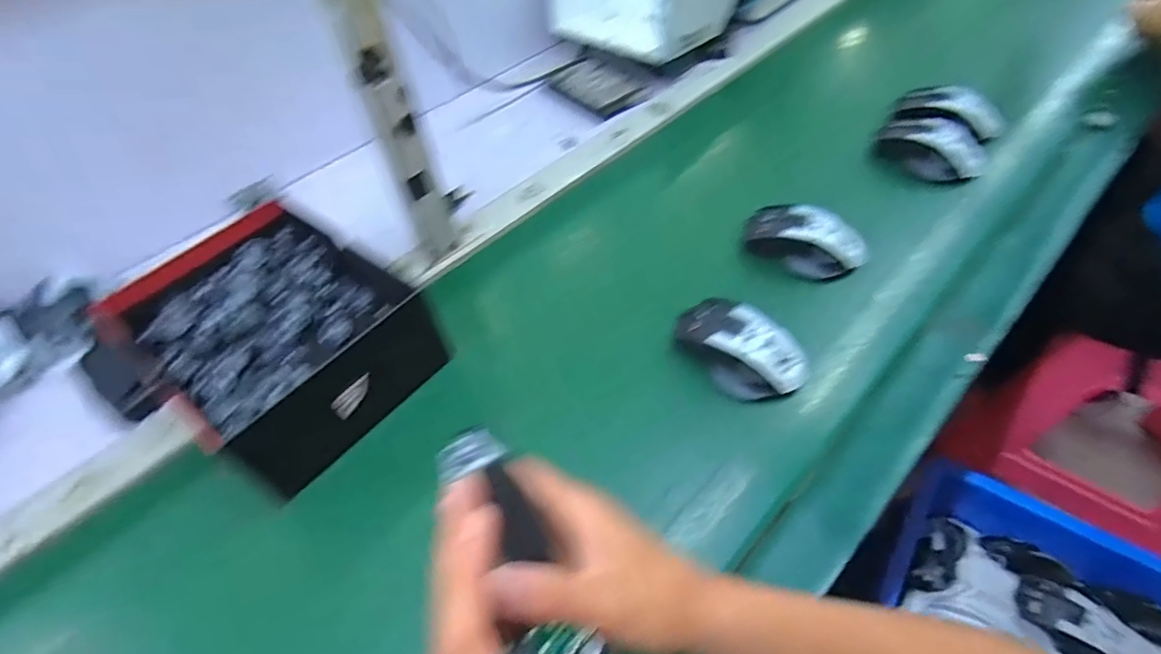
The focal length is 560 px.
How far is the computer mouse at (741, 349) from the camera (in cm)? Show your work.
Edge pixels: (698, 303), (788, 395)
Actual span ≈ 11.2 cm
Apparent span = √((788 − 698)² + (395 − 303)²) = 129 px
Distance = focal length × actual span ÷ apparent span = 560 × 11.2 ÷ 129 = 48.6 cm
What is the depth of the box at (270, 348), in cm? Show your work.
Edge pixels: (189, 247), (359, 440)
Actual span ≈ 23.5 cm
Apparent span = √((359 − 189)² + (440 − 247)²) = 257 px
Distance = focal length × actual span ÷ apparent span = 560 × 23.5 ÷ 257 = 51.2 cm
